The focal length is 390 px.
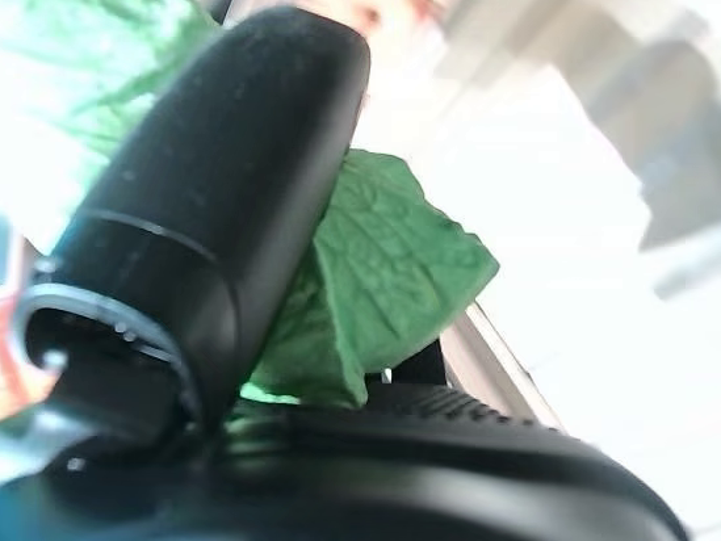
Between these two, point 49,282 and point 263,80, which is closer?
point 49,282

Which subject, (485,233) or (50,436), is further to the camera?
(485,233)

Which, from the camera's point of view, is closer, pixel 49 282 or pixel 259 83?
pixel 49 282

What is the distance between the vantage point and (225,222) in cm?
5.8

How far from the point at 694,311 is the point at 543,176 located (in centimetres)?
14.6

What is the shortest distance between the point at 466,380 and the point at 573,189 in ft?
0.59

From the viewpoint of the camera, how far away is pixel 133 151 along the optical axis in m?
0.06

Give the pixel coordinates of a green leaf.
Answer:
(388, 269)

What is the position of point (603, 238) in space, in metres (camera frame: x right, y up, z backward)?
(0.188, 0.025, -0.332)

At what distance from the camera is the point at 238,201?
61 mm

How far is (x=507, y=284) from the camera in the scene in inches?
15.00

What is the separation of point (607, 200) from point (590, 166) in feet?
0.10

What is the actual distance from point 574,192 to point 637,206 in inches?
1.76

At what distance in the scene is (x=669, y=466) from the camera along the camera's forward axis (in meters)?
0.31

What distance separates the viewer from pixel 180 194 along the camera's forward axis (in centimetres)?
5.7

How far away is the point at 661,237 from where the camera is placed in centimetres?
30.6

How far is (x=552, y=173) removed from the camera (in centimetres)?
35.6

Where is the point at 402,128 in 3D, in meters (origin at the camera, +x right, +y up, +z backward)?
(0.042, 0.145, -0.409)
